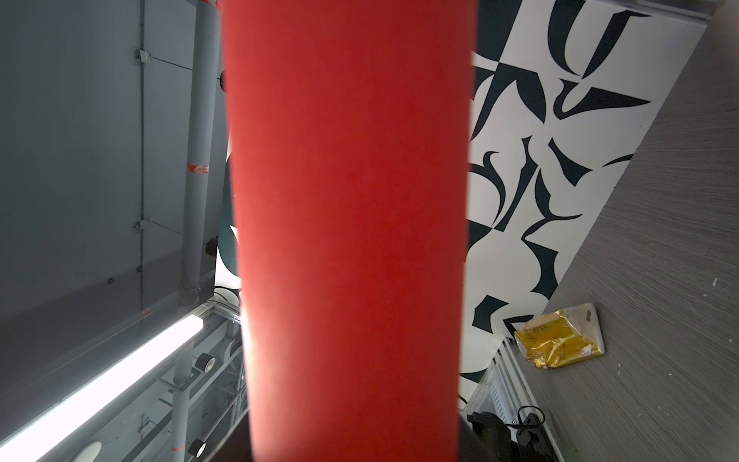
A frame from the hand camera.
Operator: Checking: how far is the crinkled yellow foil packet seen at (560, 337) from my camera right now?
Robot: That's 48.3 cm.
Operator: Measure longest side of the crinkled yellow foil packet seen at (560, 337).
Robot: close to 14.8 cm
